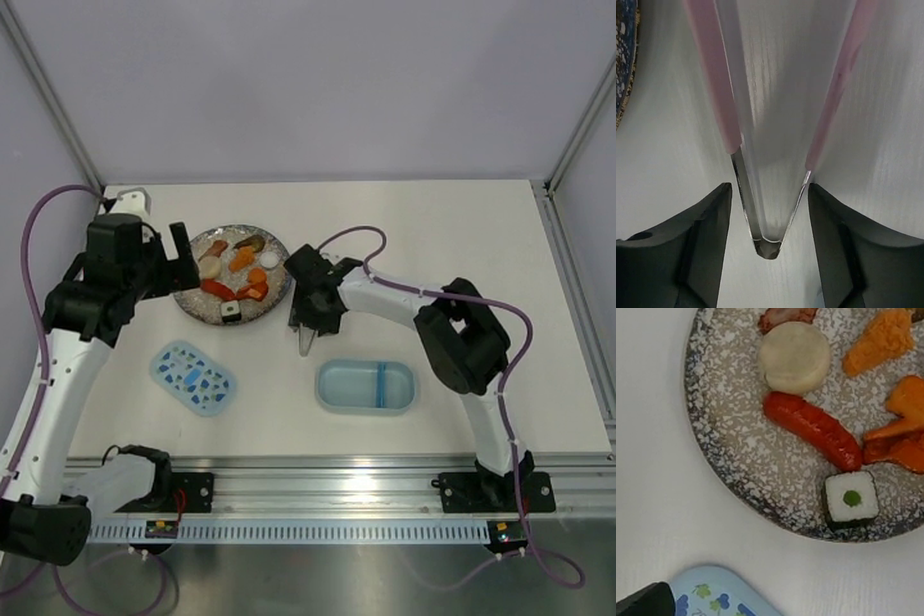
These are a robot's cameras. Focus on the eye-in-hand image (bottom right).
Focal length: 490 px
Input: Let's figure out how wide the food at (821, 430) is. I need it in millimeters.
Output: 29 mm.
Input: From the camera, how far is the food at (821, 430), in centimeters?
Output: 38.4 cm.
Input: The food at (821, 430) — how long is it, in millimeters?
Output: 92 mm.
